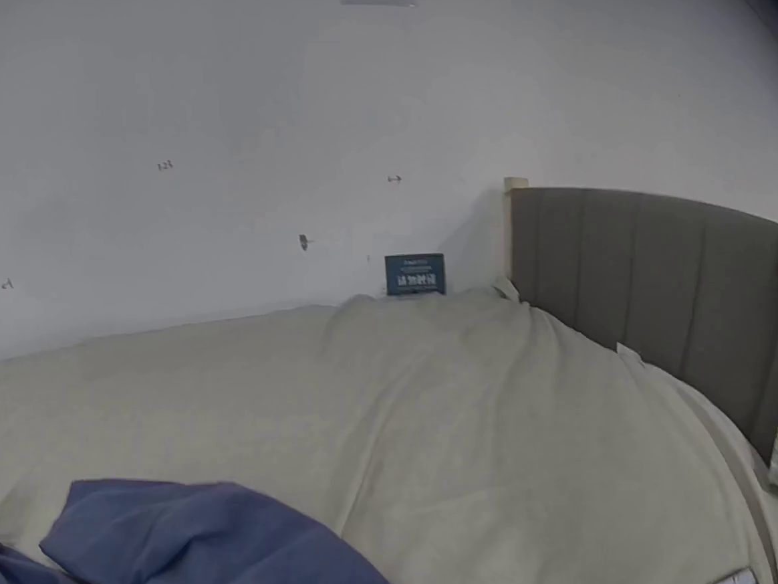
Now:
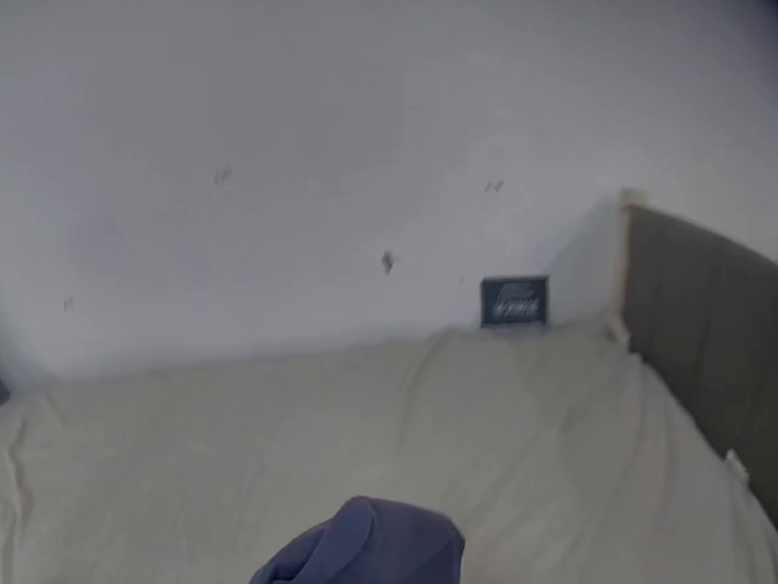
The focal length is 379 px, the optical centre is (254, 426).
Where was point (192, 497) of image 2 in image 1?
[130, 408]
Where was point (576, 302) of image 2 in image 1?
[470, 275]
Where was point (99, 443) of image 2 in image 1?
[33, 391]
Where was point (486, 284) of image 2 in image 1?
[389, 260]
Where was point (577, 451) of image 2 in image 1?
[478, 350]
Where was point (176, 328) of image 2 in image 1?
[108, 305]
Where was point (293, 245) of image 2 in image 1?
[221, 226]
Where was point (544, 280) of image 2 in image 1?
[440, 257]
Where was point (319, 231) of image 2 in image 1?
[245, 214]
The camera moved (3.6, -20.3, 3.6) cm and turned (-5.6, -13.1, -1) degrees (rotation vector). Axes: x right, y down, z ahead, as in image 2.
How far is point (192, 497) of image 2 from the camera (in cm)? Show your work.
In image 1: (130, 408)
Lens distortion: small
Corrected for the turn = (130, 408) rotated by (5.6, 13.1, 1) degrees = (221, 371)
Disparity in y = 371 - 497 = -126 px
Pixels from centre = 371 - 426 = -55 px
Depth = (focal length * move down - pixels from centre * move ahead) / disparity = (379 * (-20.3) - (-55) * 3.6) / (-126) = (-7693.7 - (-198)) / (-126) = -7495.7 / (-126) = 59.5 cm
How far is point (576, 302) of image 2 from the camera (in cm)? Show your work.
In image 1: (470, 275)
Lens distortion: too large to triangulate
Depth: about 69.0 cm
